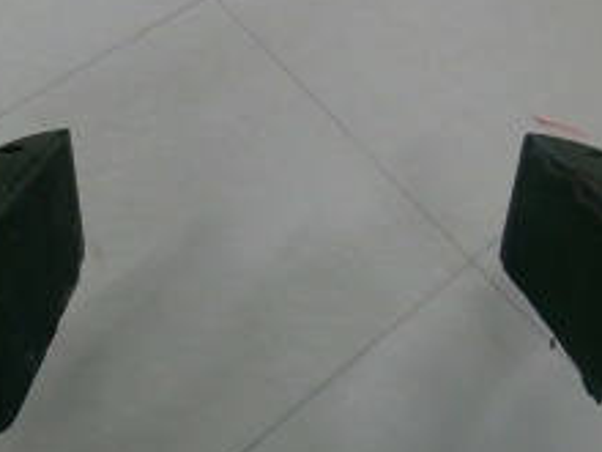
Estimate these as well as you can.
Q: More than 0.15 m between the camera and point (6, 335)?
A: No
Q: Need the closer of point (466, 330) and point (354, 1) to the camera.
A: Point (466, 330)
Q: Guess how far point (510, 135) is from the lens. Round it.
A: 0.14 m
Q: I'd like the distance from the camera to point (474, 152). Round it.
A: 0.14 m
